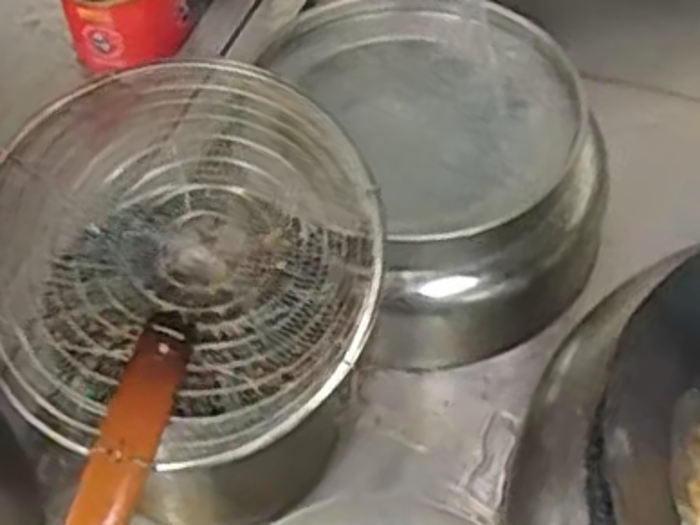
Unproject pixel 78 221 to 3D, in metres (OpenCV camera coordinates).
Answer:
(-0.222, -0.034, 0.852)

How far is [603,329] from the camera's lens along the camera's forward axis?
895 millimetres

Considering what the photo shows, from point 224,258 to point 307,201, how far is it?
0.080 metres

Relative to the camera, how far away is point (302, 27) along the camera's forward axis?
3.456ft

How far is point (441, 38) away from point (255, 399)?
1.414ft

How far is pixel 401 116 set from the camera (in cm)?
99.7

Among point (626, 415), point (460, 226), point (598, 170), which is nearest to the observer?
point (626, 415)

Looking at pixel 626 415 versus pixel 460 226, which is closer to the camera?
pixel 626 415

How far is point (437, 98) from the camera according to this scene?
0.998 m

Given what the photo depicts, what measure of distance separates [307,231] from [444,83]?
0.248 metres

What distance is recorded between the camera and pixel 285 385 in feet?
2.493

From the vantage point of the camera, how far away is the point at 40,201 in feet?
2.752

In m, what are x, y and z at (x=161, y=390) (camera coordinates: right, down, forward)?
(-0.135, 0.091, 0.755)

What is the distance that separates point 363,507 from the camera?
0.814 meters

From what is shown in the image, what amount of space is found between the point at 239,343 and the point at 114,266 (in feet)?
0.419

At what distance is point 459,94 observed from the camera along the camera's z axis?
994 millimetres

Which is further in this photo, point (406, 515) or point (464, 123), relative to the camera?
point (464, 123)

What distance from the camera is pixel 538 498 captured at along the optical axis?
0.827 meters

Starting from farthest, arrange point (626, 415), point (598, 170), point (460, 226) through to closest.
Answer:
point (598, 170), point (460, 226), point (626, 415)

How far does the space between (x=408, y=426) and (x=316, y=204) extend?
0.752ft

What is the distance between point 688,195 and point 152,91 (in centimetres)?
62.3

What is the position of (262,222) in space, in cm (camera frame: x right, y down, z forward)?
(-6.9, -3.1, 83.2)
